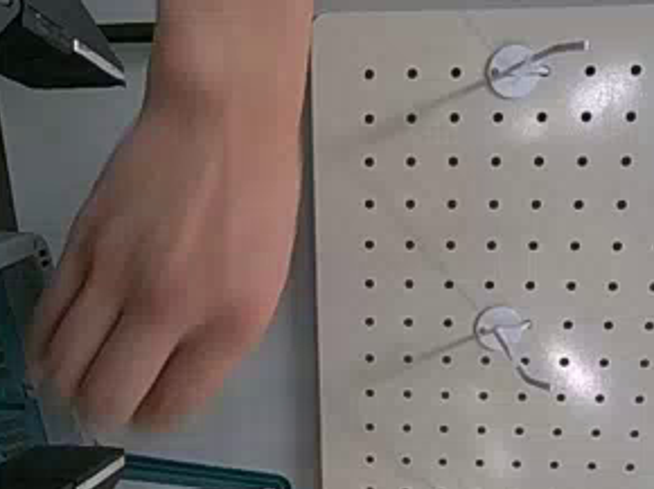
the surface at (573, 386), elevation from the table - 3 cm
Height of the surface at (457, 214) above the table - 3 cm
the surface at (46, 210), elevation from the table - 0 cm
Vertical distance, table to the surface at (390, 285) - 3 cm
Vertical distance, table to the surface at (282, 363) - 0 cm
